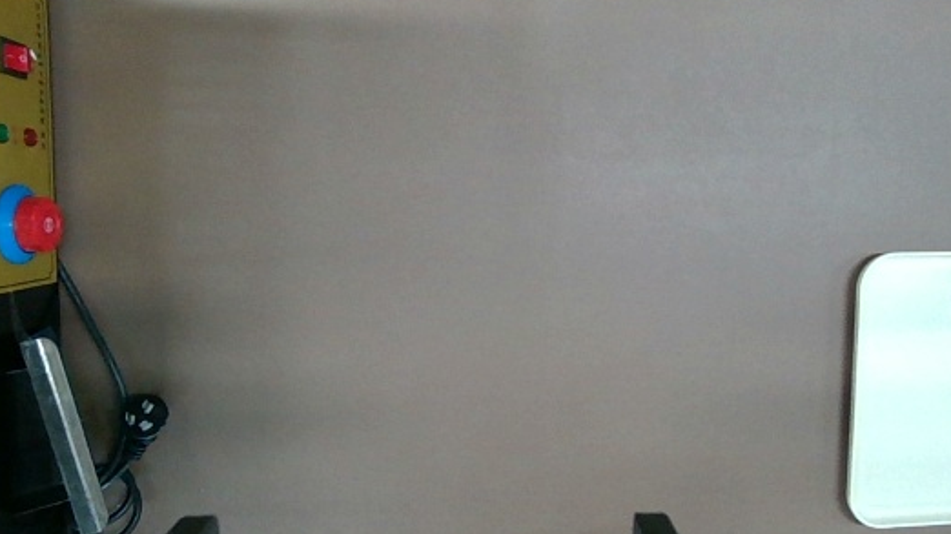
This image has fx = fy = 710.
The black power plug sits 56 centimetres from the camera.
